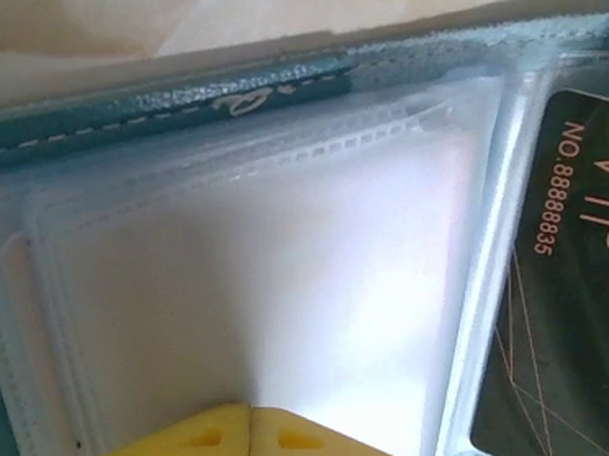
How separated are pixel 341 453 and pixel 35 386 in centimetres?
3.7

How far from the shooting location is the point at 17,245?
65 mm

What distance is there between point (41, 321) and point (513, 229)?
7.2 cm

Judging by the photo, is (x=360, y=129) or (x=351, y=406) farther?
(x=351, y=406)

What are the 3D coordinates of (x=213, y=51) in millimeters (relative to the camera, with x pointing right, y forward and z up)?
(-11, 73, 20)

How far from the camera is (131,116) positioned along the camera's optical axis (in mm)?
69

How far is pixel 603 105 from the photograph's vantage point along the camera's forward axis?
94 millimetres

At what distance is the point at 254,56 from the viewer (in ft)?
0.250

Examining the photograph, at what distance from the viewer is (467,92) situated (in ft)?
0.288

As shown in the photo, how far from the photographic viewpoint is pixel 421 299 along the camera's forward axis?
0.101m

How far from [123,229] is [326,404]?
4.8 cm

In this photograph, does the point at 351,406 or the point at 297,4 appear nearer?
the point at 297,4

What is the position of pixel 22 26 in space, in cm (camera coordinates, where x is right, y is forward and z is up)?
(-2.8, 6.1, 2.0)

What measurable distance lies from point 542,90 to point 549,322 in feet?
0.124

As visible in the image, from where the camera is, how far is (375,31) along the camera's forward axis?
0.274 ft

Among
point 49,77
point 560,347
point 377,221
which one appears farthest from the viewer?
point 560,347

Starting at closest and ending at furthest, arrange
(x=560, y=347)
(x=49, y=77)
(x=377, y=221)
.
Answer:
(x=49, y=77), (x=377, y=221), (x=560, y=347)

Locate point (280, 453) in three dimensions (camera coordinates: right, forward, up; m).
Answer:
(-0.003, 0.077, -0.027)

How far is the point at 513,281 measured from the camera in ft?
0.358

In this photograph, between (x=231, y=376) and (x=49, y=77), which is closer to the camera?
(x=49, y=77)

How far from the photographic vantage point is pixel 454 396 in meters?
0.120

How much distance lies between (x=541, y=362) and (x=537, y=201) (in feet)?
0.093

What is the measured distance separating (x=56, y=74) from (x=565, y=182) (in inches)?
2.90
